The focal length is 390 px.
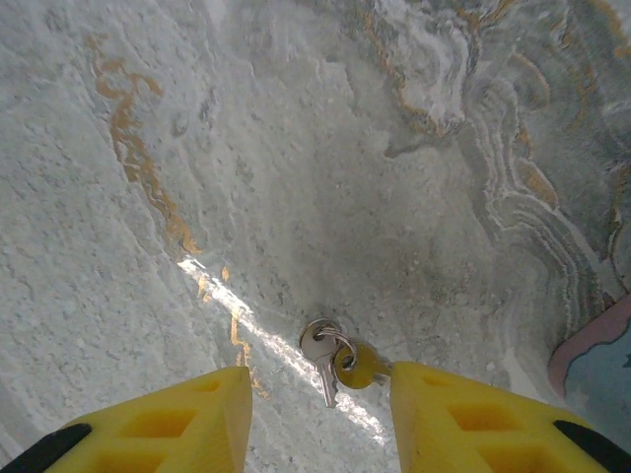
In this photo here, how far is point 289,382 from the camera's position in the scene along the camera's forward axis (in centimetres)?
12.8

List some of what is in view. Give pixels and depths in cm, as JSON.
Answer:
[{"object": "marble table", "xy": [296, 177], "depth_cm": 11.5}, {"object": "brass-coloured key", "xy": [357, 364], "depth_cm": 12.1}, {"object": "silver key", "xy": [320, 350], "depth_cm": 12.4}]

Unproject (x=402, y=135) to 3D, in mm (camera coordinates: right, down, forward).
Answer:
(24, -29, 110)

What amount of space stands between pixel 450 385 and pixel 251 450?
0.089 metres

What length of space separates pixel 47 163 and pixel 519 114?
0.143 metres

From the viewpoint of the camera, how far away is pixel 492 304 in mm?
116

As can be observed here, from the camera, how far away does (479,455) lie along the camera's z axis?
0.184ft

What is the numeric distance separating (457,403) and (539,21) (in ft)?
0.322

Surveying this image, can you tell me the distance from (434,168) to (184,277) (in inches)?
3.33

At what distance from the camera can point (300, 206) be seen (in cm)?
11.6

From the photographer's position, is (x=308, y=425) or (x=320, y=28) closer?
(x=320, y=28)

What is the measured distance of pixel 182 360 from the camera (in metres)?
0.131

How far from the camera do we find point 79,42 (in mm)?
114

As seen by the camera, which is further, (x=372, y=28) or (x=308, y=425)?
(x=308, y=425)

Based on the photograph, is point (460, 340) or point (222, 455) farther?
point (460, 340)

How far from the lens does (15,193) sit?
0.411 feet

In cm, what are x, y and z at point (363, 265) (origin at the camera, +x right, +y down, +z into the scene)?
(1.4, 0.9, 11.8)

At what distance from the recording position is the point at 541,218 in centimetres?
11.0
